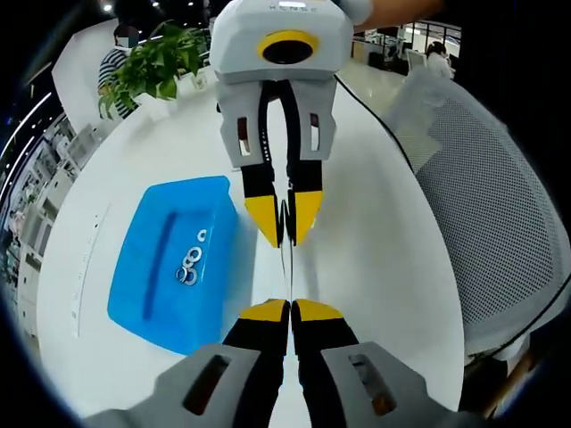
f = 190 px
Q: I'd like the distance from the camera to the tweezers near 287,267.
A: Roughly 0.178m from the viewpoint.
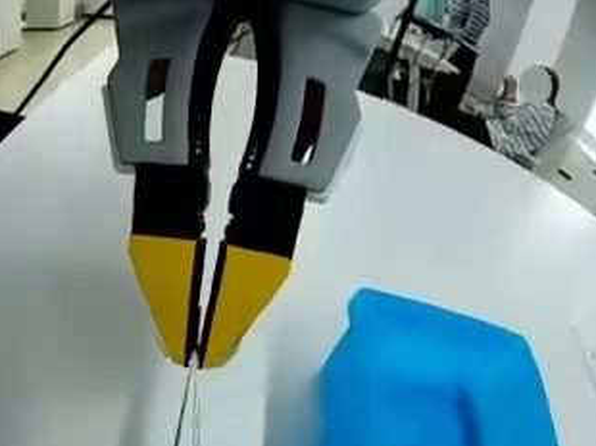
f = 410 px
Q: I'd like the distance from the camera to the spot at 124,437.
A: Roughly 0.138m from the viewpoint.
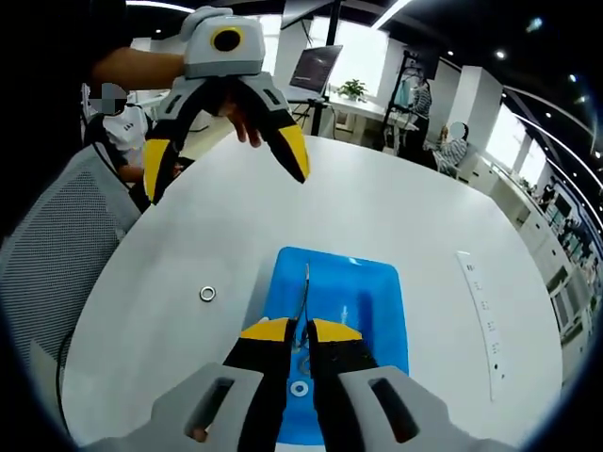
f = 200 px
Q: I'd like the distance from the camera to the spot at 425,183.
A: Roughly 0.513m from the viewpoint.
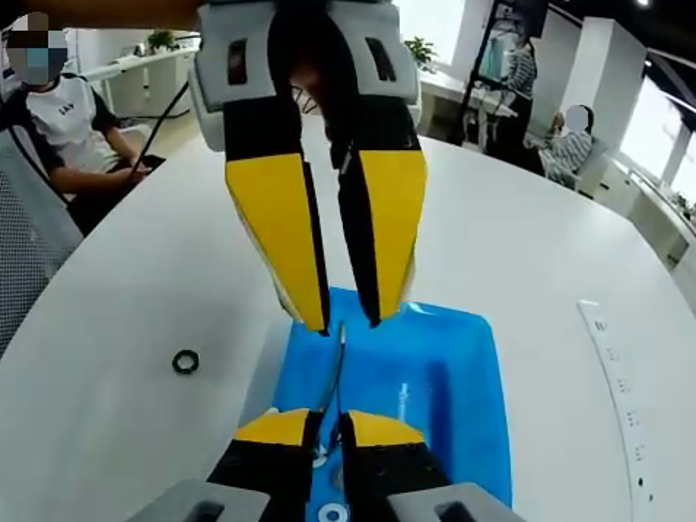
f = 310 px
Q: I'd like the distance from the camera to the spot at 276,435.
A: Roughly 0.082m from the viewpoint.
